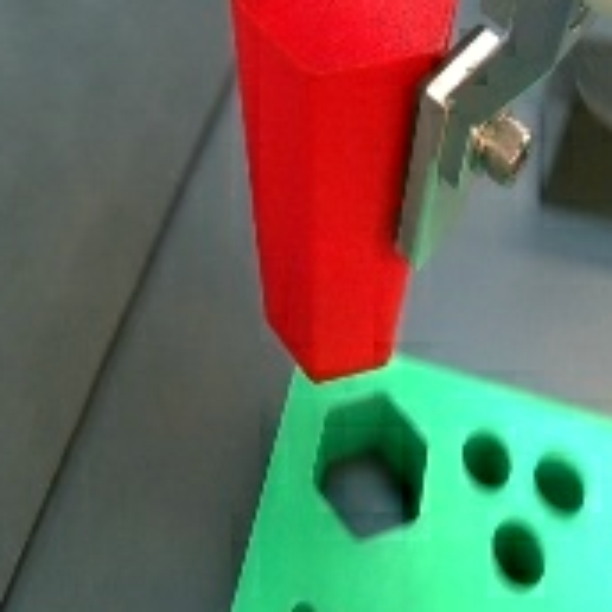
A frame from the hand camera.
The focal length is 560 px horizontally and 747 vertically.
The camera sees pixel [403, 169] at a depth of 5.0 inches.
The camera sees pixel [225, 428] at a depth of 12.4 inches.
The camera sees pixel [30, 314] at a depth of 11.8 inches.
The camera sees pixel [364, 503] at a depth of 11.5 inches.
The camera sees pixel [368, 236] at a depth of 5.5 inches.
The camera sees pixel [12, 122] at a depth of 12.0 inches.
